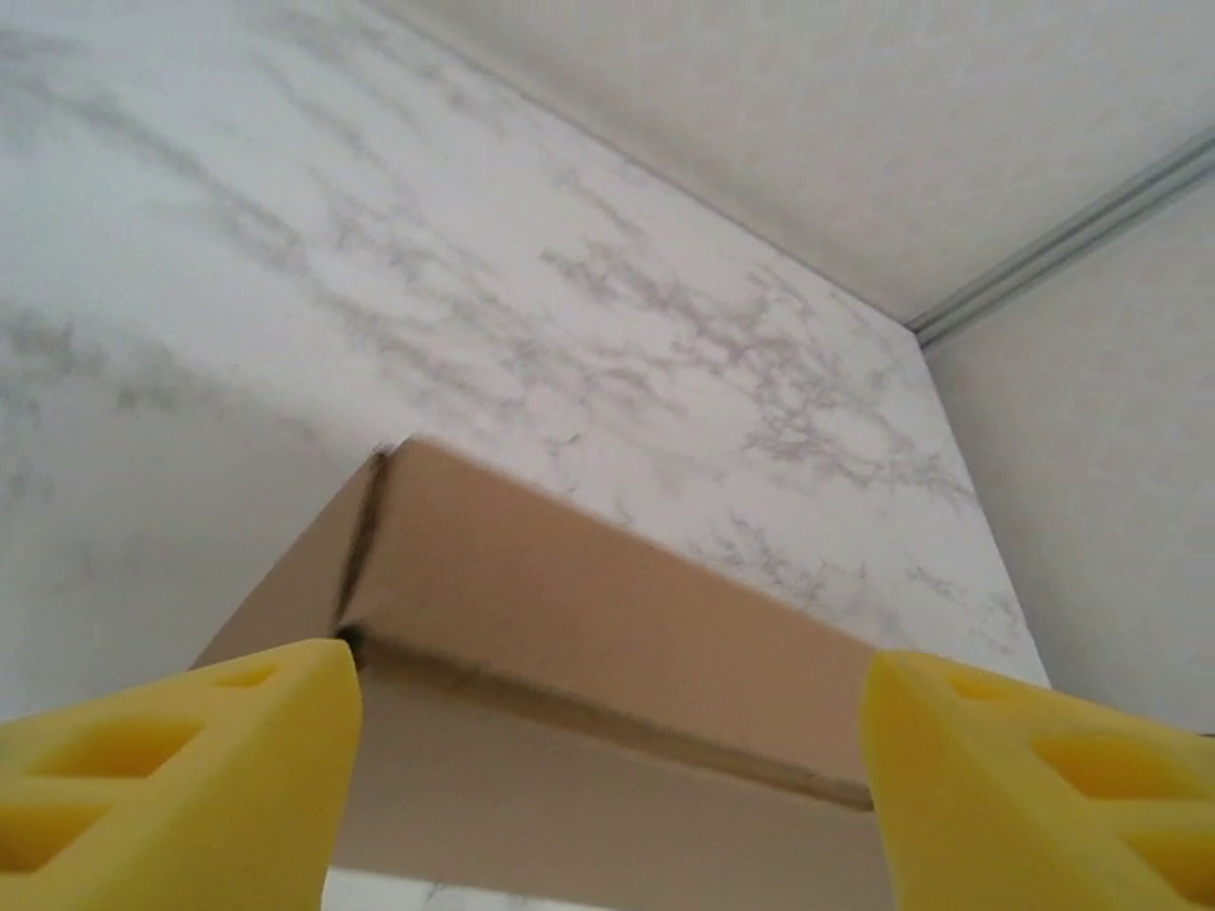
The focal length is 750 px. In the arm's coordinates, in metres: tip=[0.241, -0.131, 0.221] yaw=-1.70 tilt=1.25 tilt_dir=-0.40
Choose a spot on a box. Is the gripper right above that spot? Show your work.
Box: at (604, 725)
Going straight down, the gripper lands at: (186, 856)
Gap right in the image: about 0.034 m
Gap up in the image: about 0.011 m
Image right, in the arm's axes = (cos(yaw), sin(yaw)) = (cos(-1.70), sin(-1.70)) = (-0.129, -0.992)
Image up, in the arm's axes = (-sin(yaw), cos(yaw)) = (0.992, -0.129)
Move = gap right * image right + gap up * image up = 0.034 * (-0.129, -0.992) + 0.011 * (0.992, -0.129) = (0.007, -0.035) m
Goal = tip + move = (0.241, -0.131) + (0.007, -0.035) = (0.248, -0.166) m
Length of the move = sqrt(0.007^2 + (-0.035)^2) = 0.036 m
Lined up (within 0.02 m)? 0.036 >= 0.02, so no
